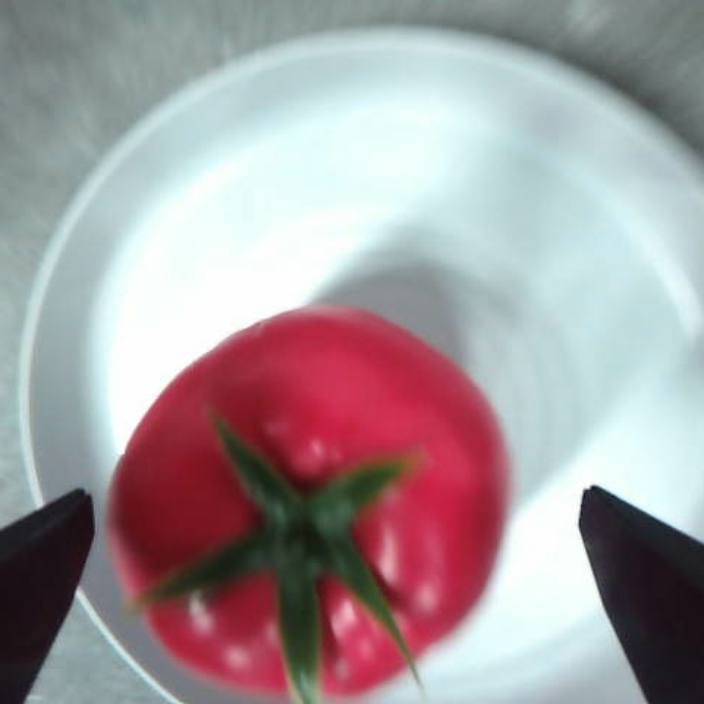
In this picture, how far from the camera is the tomato at (313, 500)?
A) 6 cm
B) 11 cm
B) 11 cm
